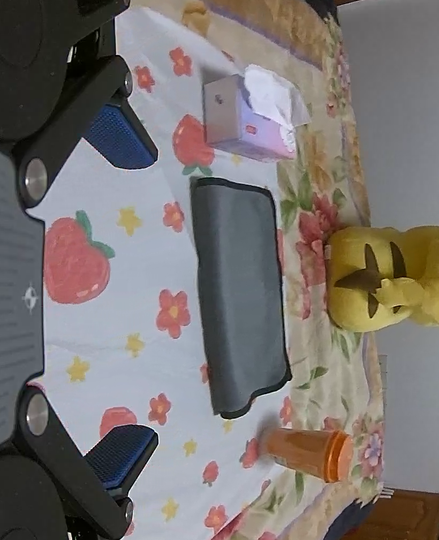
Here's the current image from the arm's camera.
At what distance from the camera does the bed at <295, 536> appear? 27.5 in
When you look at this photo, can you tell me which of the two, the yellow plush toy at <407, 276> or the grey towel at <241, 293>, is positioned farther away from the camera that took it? the yellow plush toy
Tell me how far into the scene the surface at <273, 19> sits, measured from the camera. 25.7 in
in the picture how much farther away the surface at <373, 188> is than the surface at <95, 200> 53.4 in
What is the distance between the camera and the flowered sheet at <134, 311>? 15.5 in
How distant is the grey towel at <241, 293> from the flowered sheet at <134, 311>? 6.8 in
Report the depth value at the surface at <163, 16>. 16.6 in
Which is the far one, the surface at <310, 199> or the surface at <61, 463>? the surface at <310, 199>
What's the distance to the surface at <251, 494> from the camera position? 21.6 in
